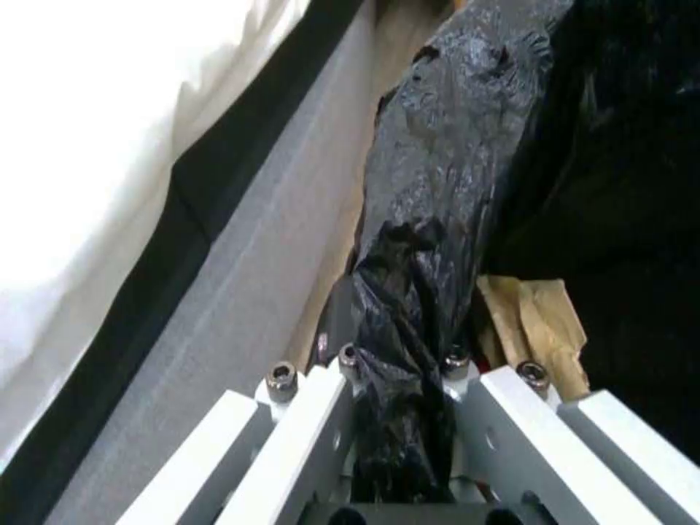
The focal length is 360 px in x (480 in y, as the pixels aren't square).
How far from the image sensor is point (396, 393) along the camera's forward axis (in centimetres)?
9.7

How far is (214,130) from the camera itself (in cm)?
35.7

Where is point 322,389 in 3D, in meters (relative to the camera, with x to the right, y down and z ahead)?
(-0.008, 0.023, 0.090)

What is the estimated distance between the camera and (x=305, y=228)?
52.2cm

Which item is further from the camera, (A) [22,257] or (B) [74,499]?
(B) [74,499]

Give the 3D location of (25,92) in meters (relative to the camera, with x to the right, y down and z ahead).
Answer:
(-0.160, -0.064, 0.173)

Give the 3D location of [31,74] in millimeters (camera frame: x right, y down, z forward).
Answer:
(-158, -71, 175)

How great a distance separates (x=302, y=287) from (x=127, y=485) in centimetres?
27.6

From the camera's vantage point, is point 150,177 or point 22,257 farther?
point 150,177

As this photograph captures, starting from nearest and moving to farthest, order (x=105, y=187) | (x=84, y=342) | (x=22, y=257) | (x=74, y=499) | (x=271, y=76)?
(x=22, y=257) → (x=105, y=187) → (x=84, y=342) → (x=74, y=499) → (x=271, y=76)

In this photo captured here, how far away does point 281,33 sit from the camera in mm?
332

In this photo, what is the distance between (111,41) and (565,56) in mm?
231

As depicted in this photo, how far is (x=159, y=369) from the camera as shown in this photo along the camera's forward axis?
35.3 cm

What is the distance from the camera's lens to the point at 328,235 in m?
0.597

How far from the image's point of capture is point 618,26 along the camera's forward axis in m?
0.139

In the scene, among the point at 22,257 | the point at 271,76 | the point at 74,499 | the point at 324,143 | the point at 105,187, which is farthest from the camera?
the point at 324,143

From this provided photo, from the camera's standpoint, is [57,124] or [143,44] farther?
[143,44]

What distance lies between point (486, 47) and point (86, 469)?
0.391m

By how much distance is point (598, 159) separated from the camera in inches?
6.39

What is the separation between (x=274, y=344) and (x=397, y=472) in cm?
43.2

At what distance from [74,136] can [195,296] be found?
0.206 metres

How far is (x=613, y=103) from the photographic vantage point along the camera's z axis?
150mm

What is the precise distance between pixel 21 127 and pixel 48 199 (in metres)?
0.028
